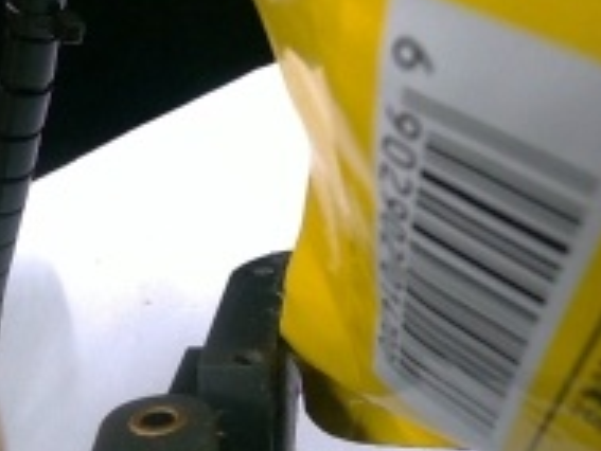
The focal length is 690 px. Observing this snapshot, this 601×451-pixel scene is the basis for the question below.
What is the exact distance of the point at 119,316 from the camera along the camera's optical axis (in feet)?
0.958

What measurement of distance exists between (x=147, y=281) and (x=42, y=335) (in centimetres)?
5.0

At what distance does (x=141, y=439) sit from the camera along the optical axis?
6.9 centimetres

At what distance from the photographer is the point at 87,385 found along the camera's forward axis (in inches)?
10.63

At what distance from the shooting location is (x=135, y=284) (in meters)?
0.303

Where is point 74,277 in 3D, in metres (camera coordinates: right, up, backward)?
(-0.102, -0.024, -0.318)

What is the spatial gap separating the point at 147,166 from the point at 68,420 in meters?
0.146

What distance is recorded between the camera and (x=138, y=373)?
26.6 centimetres

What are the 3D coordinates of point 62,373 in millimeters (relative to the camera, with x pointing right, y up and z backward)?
(-95, -60, -279)

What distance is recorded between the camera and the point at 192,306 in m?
0.283

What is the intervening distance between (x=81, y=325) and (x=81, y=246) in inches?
2.02

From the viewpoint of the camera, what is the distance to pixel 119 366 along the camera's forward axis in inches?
10.71

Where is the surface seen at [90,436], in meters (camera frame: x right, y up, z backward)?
(-0.077, -0.078, -0.252)

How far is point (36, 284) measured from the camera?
0.323 meters

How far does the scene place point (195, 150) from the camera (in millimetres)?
360
